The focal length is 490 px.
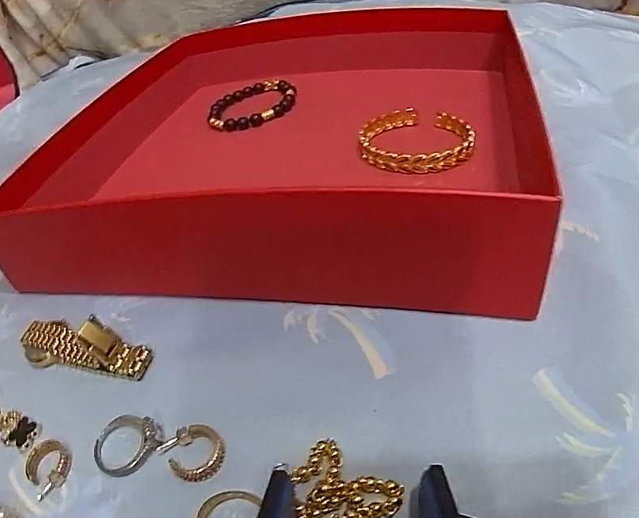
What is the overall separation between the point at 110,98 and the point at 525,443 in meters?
0.297

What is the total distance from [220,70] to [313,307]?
0.898ft

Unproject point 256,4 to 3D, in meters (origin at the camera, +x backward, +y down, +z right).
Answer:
(-0.511, -0.294, -0.075)

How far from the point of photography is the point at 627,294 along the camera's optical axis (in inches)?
6.18

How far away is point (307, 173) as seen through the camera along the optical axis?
24.8cm

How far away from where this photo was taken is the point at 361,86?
32.5cm

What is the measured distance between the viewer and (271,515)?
0.287 feet

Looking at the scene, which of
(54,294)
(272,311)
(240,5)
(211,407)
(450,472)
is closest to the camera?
(450,472)

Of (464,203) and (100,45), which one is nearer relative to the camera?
(464,203)

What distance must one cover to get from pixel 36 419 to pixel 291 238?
115 millimetres

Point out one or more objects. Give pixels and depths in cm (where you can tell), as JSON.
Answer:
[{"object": "dark bead bracelet", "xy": [252, 105]}, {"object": "red tray", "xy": [277, 263], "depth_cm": 16.7}, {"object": "gold bangle", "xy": [417, 143]}, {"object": "gold watch", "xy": [88, 347], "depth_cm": 16.3}, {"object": "gold pendant chain", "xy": [349, 507]}, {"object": "silver ring", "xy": [124, 443]}]

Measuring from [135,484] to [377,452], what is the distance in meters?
0.073

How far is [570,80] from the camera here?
294 millimetres

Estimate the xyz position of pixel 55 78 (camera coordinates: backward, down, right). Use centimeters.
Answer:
(-49.9, -22.6, -30.6)

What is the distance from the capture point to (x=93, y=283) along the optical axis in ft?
0.654

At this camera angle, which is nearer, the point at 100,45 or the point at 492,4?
the point at 492,4

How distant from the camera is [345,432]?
134mm

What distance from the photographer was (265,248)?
16.4 cm
